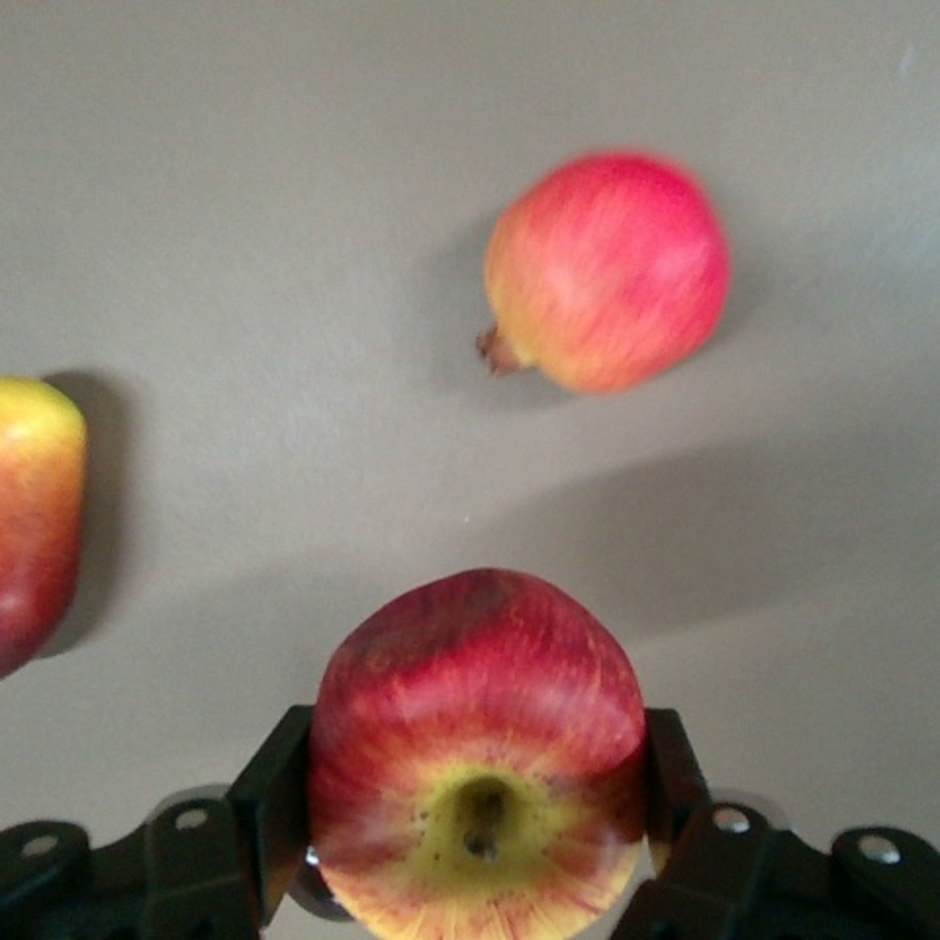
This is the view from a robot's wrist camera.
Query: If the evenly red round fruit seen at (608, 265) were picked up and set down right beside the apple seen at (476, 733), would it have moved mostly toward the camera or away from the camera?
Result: Toward the camera
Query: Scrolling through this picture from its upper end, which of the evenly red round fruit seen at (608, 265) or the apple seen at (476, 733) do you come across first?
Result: The evenly red round fruit
